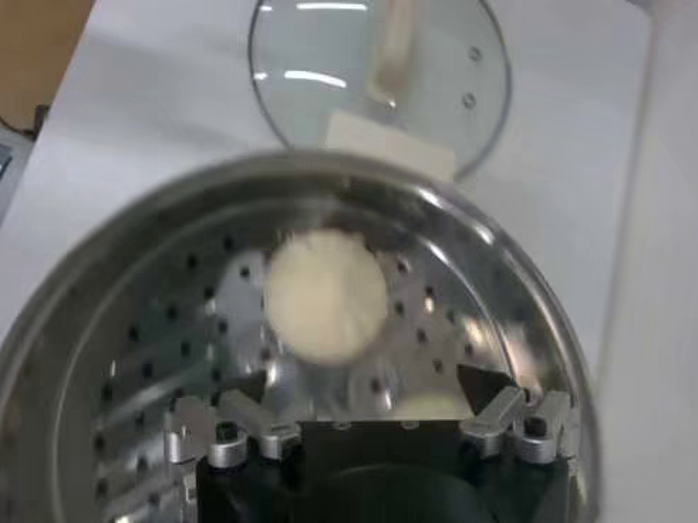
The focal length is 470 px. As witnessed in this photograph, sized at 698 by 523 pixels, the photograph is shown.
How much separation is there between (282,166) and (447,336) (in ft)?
0.509

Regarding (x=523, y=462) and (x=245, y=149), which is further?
(x=245, y=149)

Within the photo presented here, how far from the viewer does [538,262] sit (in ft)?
1.633

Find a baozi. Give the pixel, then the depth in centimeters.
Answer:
[326, 294], 25.7 centimeters

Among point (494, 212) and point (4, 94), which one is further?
point (4, 94)

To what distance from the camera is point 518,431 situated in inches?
6.21

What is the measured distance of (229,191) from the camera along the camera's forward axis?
24.7 centimetres

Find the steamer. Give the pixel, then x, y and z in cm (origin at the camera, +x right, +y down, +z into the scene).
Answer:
(97, 356), at (-14.5, 5.5, 26.6)

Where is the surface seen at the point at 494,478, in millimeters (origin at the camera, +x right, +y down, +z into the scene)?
(44, 66, 140)

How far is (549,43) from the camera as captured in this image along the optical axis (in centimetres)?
53.9

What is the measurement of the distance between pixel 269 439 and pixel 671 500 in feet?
1.308

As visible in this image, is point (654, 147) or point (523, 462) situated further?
point (654, 147)

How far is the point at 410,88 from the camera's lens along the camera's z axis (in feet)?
1.532

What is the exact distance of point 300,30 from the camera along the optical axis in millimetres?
484

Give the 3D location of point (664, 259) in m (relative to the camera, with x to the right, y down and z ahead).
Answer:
(0.309, -0.002, 0.459)

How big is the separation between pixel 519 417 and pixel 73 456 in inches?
9.40

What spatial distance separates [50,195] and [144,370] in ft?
0.809

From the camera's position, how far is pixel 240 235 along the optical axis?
0.293 meters

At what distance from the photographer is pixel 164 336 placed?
0.908 ft
